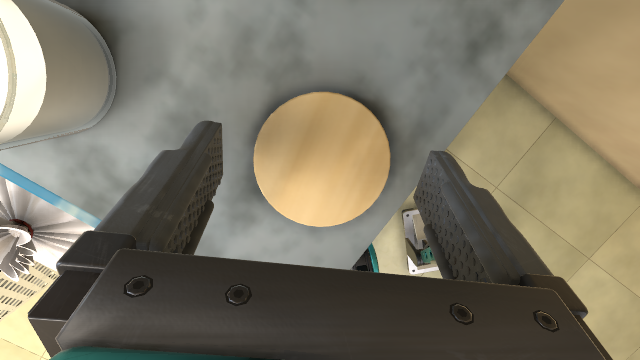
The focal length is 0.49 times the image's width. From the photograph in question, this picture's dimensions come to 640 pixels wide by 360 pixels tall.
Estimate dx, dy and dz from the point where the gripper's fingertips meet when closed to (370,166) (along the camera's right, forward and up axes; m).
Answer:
(0.026, 0.028, -0.001)

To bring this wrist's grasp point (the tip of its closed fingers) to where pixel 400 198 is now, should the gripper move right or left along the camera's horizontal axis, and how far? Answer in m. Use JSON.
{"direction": "right", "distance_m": 0.048}

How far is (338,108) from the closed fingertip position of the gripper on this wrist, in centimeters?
3.6

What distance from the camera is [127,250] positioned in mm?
64

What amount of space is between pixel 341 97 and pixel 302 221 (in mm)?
73

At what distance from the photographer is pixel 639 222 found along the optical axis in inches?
39.52

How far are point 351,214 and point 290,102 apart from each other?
72 mm

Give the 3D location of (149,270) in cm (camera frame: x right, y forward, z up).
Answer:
(-3.2, 6.1, -1.7)

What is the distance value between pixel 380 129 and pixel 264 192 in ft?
0.241

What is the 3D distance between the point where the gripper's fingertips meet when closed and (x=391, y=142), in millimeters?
56

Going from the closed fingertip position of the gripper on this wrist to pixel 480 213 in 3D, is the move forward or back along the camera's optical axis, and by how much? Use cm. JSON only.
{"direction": "back", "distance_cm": 4.3}

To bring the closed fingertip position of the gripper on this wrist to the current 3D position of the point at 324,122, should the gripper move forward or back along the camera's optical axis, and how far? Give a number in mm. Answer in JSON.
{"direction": "forward", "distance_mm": 21}

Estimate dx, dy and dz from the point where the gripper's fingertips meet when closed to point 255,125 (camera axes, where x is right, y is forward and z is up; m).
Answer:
(-0.039, 0.030, 0.023)

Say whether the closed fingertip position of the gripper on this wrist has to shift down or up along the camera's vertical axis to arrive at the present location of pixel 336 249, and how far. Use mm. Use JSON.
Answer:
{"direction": "down", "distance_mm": 53}

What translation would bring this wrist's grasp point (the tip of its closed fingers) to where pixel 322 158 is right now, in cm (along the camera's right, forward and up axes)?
(-0.1, 2.6, 0.4)

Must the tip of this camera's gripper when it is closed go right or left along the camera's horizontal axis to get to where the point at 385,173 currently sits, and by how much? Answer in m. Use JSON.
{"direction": "right", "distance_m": 0.035}

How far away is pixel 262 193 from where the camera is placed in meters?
0.183

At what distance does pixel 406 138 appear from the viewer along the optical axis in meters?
0.190

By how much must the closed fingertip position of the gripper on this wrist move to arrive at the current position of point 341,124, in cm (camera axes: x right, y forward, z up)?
(0.9, 2.1, 2.2)

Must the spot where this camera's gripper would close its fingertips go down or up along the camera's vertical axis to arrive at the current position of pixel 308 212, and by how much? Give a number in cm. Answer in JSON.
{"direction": "down", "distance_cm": 2.7}
